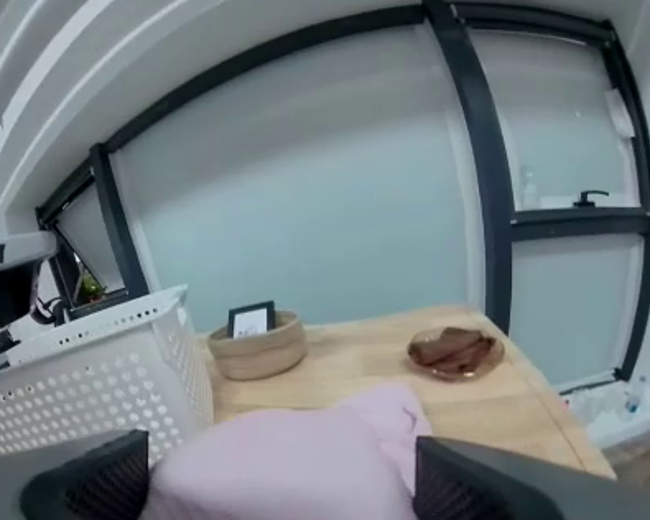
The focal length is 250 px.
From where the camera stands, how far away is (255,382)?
410 millimetres

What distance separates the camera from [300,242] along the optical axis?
3.486 ft

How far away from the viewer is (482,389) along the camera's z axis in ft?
1.016

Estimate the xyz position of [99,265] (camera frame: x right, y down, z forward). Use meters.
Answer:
(-1.737, -0.043, 1.472)

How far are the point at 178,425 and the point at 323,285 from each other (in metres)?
0.911

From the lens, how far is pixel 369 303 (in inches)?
41.90

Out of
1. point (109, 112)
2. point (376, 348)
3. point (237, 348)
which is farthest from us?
point (109, 112)

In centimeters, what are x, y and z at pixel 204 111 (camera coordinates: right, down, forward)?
(-51.3, -71.5, 102.1)

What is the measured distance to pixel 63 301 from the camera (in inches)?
31.88

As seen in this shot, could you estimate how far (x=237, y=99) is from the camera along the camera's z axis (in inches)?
39.27

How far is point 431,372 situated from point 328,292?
2.422ft

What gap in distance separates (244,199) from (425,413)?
1.033 m

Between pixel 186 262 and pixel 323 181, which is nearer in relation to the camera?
pixel 323 181

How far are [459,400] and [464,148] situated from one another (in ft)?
3.058

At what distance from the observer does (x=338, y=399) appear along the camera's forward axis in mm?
341

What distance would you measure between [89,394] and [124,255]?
1284 millimetres

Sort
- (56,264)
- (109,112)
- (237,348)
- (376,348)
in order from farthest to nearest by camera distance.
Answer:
1. (56,264)
2. (109,112)
3. (376,348)
4. (237,348)

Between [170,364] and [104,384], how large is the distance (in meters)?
0.066

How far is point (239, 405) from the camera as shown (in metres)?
0.342

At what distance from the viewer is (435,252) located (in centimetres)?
99.5

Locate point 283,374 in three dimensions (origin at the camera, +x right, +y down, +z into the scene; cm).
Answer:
(-7.3, 21.5, 43.0)

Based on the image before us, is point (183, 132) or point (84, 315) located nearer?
point (183, 132)
